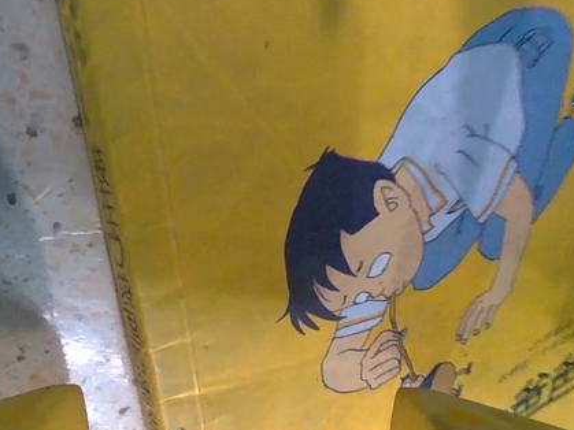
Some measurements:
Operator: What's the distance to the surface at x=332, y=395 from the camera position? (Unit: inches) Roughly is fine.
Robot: 5 inches
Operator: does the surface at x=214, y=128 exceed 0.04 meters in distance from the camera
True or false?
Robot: true
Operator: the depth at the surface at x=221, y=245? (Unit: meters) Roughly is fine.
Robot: 0.09 meters
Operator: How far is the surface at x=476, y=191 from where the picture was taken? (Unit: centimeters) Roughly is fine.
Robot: 12 centimeters
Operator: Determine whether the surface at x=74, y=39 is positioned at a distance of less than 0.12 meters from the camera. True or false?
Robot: true
